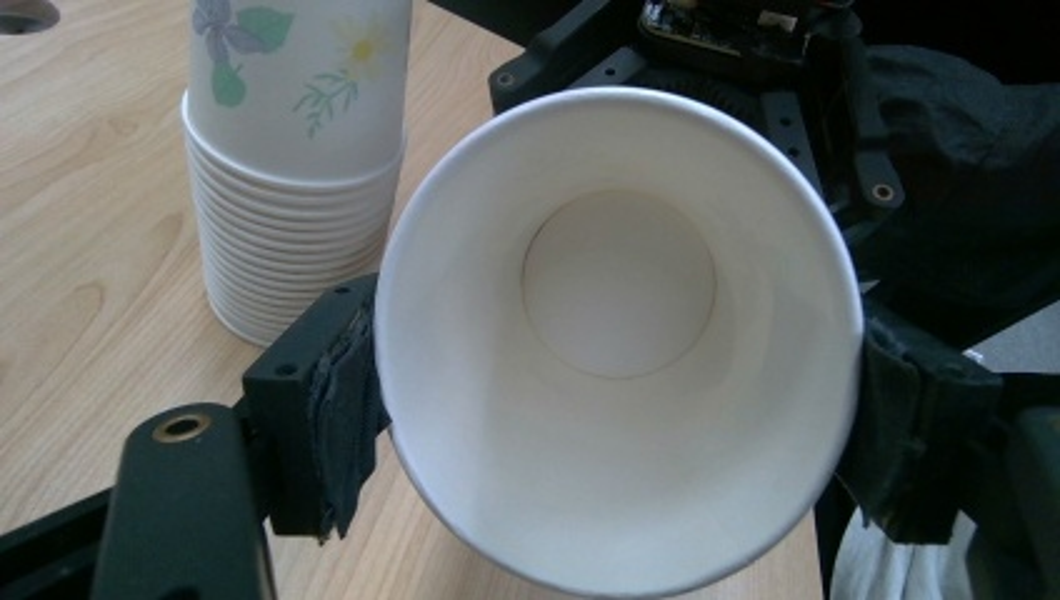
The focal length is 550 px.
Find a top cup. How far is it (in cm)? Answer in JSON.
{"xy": [298, 63], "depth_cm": 14.4}
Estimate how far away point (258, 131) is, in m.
0.16
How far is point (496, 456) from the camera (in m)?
0.10
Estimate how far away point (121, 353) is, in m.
0.21
